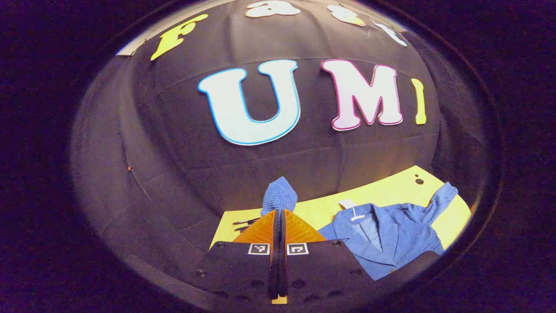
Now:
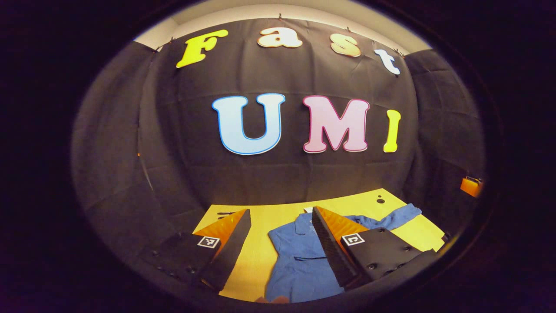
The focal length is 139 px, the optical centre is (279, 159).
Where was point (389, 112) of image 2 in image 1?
[413, 81]
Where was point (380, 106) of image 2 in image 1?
[404, 74]
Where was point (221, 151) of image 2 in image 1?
[222, 146]
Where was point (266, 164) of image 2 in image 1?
[285, 153]
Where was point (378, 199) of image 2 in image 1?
[416, 179]
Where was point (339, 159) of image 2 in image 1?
[373, 136]
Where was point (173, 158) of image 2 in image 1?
[167, 164]
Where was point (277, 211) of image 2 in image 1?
[308, 210]
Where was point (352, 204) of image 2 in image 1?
[392, 189]
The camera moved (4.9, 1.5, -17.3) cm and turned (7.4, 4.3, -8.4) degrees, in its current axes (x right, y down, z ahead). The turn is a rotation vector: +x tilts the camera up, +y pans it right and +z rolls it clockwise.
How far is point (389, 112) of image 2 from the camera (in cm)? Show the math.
Same point in image 1: (413, 81)
Lens distortion: too large to triangulate
Estimated depth: about 59.3 cm
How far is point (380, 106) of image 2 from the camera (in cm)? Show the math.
Same point in image 1: (404, 74)
Lens distortion: too large to triangulate
Estimated depth: about 58.6 cm
